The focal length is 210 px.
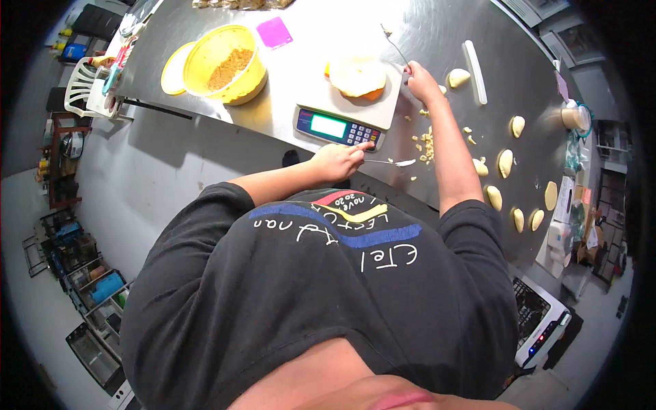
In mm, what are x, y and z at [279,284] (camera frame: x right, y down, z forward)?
(-30, 55, 145)

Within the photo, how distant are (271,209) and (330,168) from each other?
24.5cm

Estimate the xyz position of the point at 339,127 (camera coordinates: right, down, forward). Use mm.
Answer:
(40, -183, 442)

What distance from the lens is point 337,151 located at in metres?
0.423

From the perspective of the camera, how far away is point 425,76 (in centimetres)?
33.2

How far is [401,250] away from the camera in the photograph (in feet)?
0.625

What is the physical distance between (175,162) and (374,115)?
1.634 meters

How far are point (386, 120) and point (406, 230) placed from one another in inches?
11.79

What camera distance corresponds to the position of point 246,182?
32.8cm

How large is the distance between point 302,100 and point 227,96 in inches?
6.73

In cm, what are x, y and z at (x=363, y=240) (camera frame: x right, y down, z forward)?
(4.4, 3.2, 21.3)

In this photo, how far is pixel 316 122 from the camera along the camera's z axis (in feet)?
1.461

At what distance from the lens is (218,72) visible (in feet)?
1.411

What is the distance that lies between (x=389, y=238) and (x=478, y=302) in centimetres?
11.5

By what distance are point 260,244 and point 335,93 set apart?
375 millimetres

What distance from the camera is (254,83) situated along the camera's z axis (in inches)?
16.06

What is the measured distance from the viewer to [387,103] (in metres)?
0.398

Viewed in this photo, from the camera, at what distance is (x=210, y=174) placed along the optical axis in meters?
1.385
